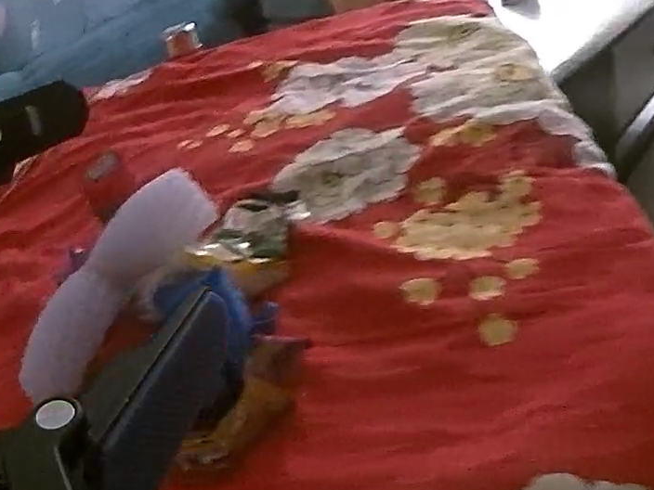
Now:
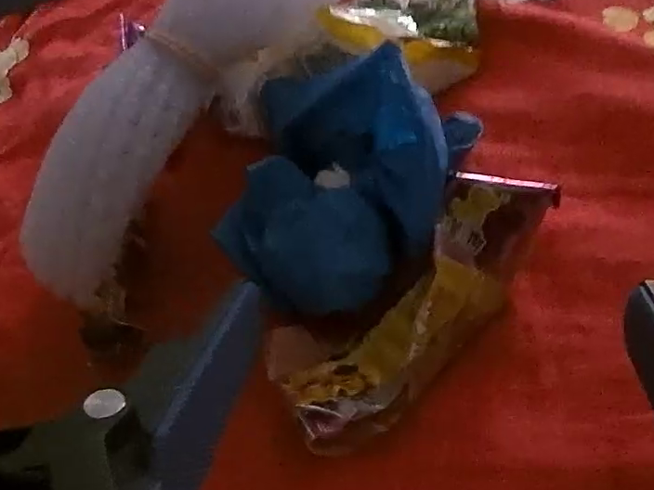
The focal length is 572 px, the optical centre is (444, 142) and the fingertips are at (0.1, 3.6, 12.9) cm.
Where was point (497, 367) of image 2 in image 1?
[287, 435]
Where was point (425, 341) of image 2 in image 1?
[242, 421]
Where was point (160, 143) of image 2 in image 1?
[100, 324]
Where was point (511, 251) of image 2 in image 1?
[287, 374]
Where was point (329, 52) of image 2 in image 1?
[191, 270]
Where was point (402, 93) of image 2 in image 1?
[225, 296]
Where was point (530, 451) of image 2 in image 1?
[301, 473]
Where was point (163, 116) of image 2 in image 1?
[101, 310]
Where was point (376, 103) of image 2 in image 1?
[213, 300]
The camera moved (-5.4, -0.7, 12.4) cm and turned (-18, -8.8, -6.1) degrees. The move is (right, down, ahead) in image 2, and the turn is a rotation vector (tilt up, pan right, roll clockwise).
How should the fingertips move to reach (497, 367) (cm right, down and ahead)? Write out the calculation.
Match in image 1: (287, 435)
Lens distortion: too large to triangulate
Depth by eye: about 12.8 cm
Right of the camera: about 1.3 cm
Down from the camera: about 5.3 cm
Offset = (right, down, depth) - fingertips = (1.3, 5.3, 12.8) - (0.1, 3.6, 12.9) = (1.2, 1.7, -0.1) cm
Between the fingers? maybe
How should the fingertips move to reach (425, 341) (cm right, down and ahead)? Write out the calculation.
Match in image 1: (242, 421)
Lens distortion: too large to triangulate
Depth by eye: about 12.5 cm
Right of the camera: about -0.4 cm
Down from the camera: about 4.5 cm
Offset = (right, down, depth) - fingertips = (-0.4, 4.5, 12.5) - (0.1, 3.6, 12.9) = (-0.5, 0.9, -0.4) cm
Between the fingers? yes
